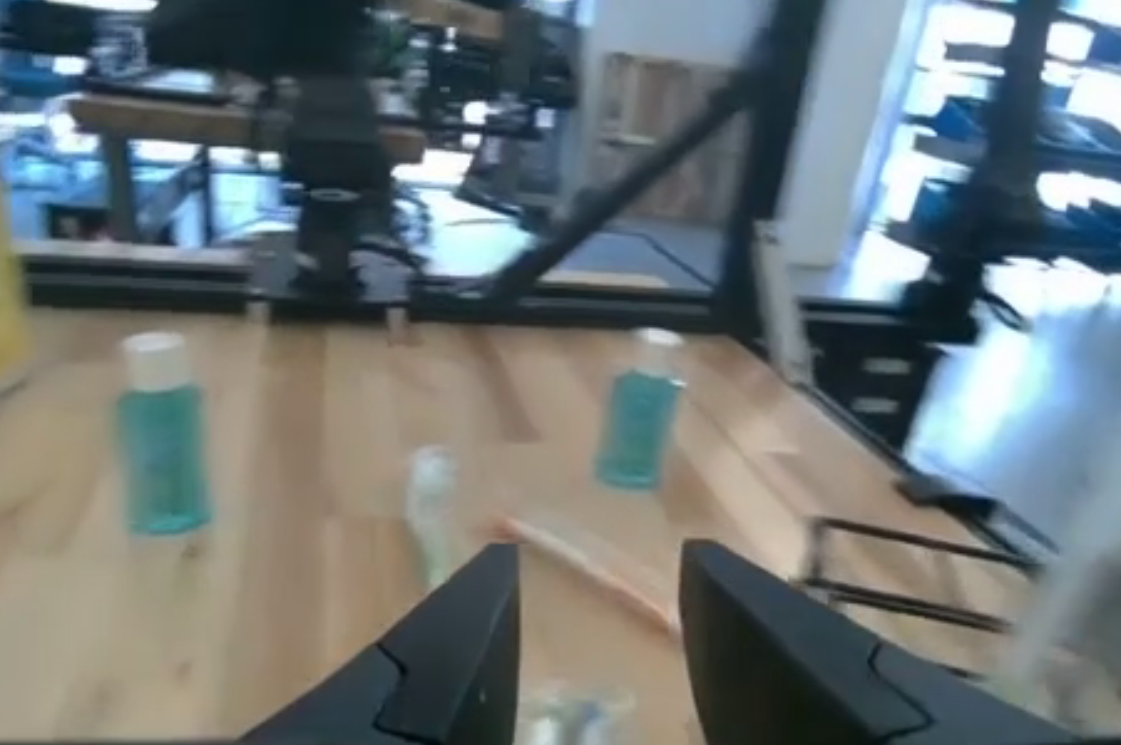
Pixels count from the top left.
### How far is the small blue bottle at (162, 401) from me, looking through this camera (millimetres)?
about 345 mm

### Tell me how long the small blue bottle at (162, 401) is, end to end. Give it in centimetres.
about 9.3 cm

